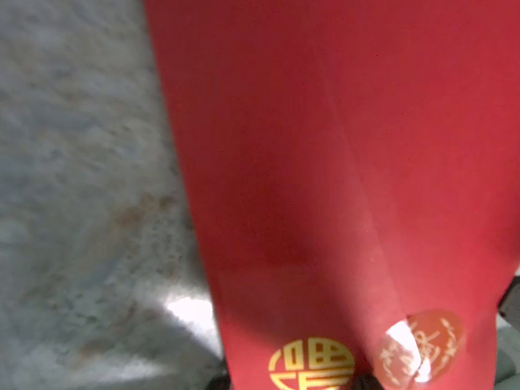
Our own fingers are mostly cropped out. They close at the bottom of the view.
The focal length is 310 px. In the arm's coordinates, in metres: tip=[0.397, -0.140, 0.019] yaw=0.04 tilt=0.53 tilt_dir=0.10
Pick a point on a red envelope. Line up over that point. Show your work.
Red envelope: at (378, 75)
Where the gripper would land: (275, 358)
Error right in the image ≈ 0.018 m
Error up in the image ≈ 0.083 m
Image right, in the arm's axes = (cos(yaw), sin(yaw)) = (cos(0.04), sin(0.04)) = (0.999, 0.040)
Image up, in the arm's axes = (-sin(yaw), cos(yaw)) = (-0.040, 0.999)
Move = error right × image right + error up × image up = 0.018 × (0.999, 0.040) + 0.083 × (-0.040, 0.999) = (0.015, 0.084) m
New position = tip + move = (0.397, -0.140) + (0.015, 0.084) = (0.412, -0.056) m
Length of the move = √(0.015² + 0.084²) = 0.085 m
Lined up before the move (within 0.02 m)? 0.085 ≥ 0.02, so no
